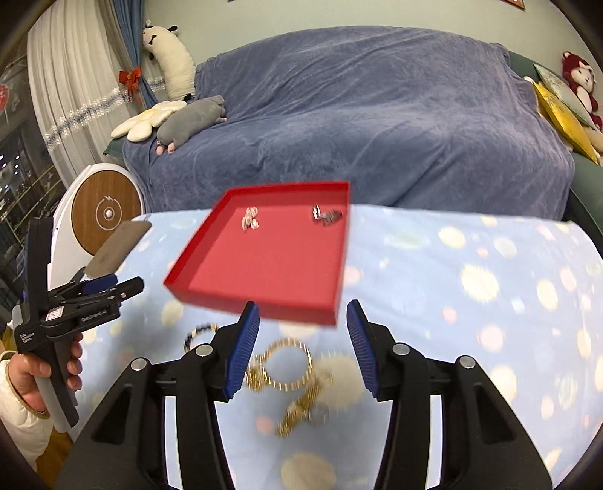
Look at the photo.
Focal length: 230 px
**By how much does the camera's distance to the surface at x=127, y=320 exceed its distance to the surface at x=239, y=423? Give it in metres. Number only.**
0.120

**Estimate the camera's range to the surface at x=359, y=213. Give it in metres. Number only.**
0.385

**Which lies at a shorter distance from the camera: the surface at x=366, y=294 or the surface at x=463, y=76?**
surface at x=366, y=294

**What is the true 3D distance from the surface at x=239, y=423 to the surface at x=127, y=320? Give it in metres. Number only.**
0.271

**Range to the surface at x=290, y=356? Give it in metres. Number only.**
0.237

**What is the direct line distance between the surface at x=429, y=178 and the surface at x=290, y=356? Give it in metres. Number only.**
0.722

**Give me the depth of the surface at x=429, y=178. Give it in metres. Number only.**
0.682

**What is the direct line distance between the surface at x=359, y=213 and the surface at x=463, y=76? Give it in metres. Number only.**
1.135

